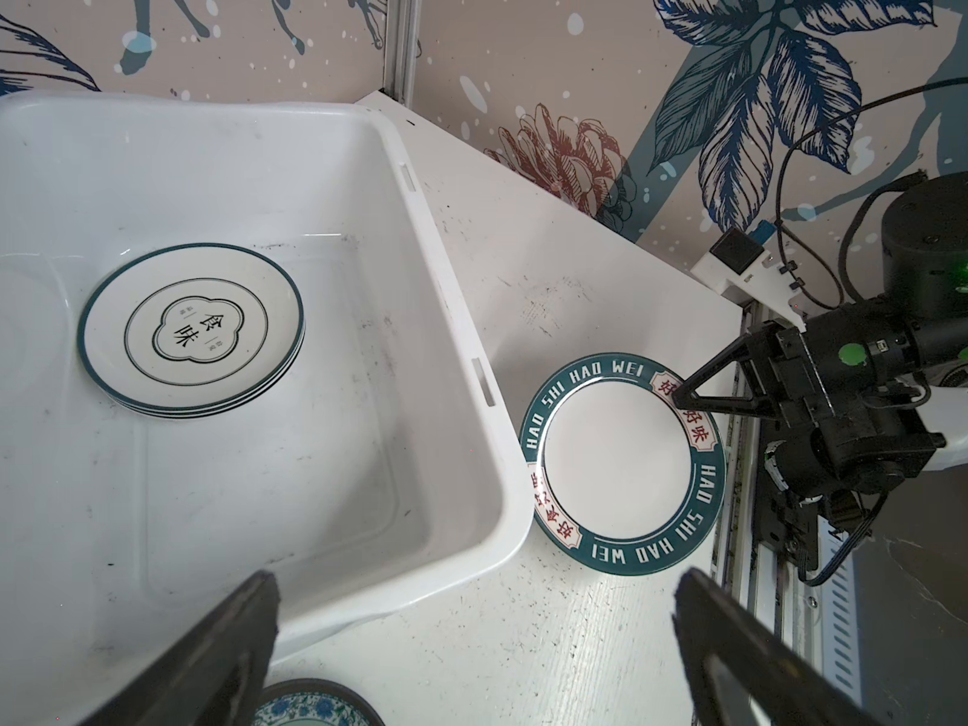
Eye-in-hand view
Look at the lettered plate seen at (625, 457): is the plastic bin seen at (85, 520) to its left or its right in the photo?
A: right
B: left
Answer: B: left
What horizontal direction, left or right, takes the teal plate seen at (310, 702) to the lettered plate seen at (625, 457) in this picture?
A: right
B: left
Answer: A: right
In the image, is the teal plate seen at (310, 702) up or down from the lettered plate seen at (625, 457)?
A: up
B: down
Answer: B: down
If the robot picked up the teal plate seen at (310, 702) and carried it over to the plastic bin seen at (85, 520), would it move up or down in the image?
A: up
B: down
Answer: A: up
